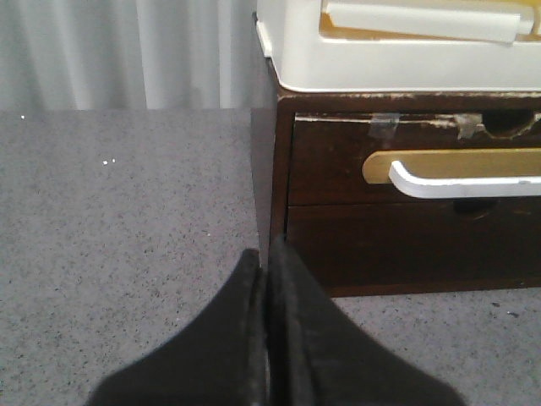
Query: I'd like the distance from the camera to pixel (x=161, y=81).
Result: 71 centimeters
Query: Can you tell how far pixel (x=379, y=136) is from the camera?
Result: 30 centimeters
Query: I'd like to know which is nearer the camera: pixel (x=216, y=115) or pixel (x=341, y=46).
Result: pixel (x=341, y=46)
